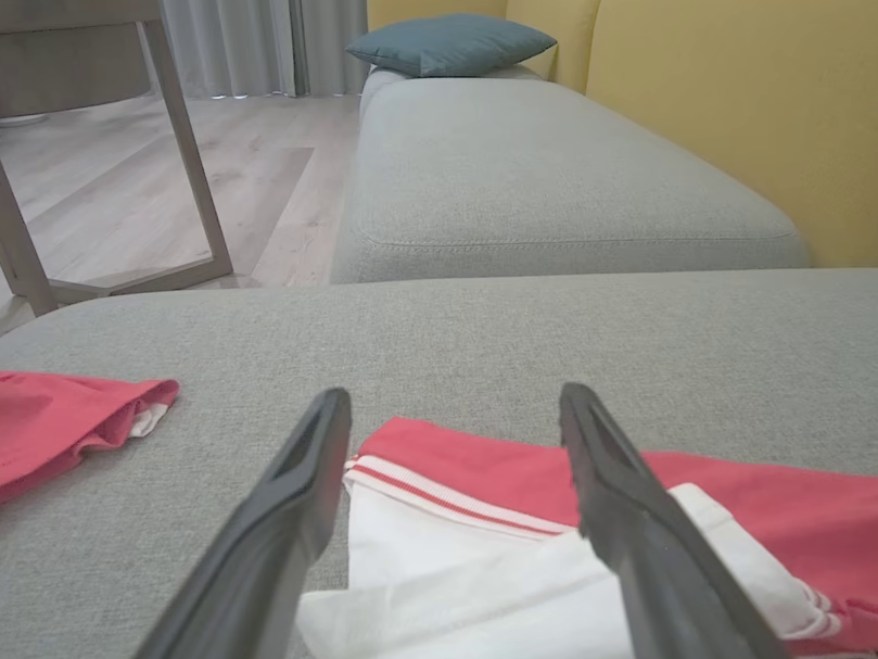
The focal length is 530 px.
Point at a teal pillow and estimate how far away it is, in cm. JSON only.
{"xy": [459, 43], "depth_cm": 151.1}
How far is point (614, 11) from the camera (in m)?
1.285
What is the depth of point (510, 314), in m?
0.356
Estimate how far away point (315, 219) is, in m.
1.562
